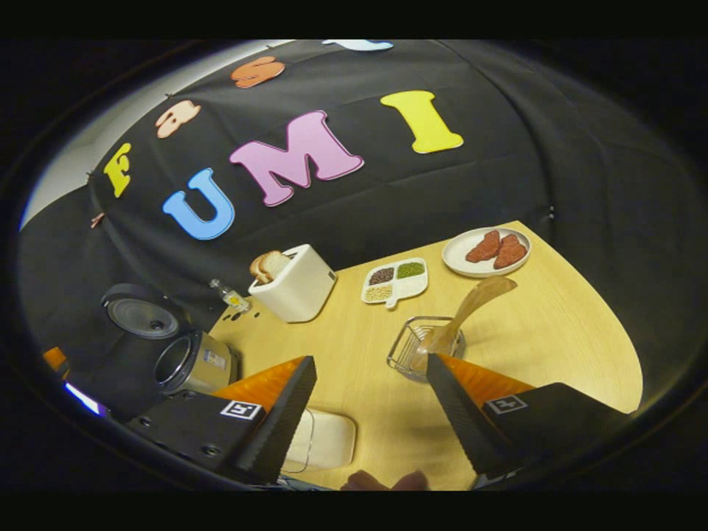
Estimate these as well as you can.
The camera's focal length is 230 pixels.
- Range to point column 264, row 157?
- About 538 mm.
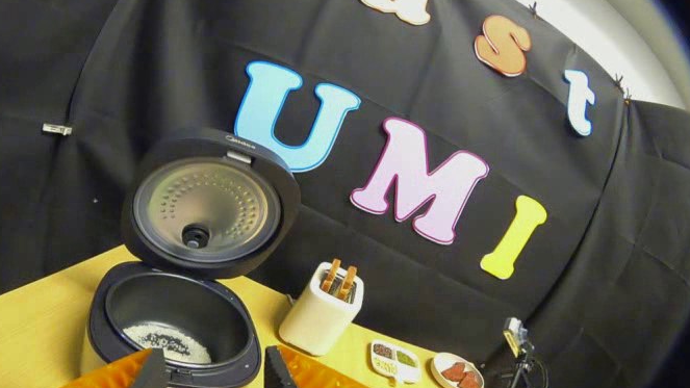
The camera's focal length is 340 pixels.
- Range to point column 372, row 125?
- About 948 mm.
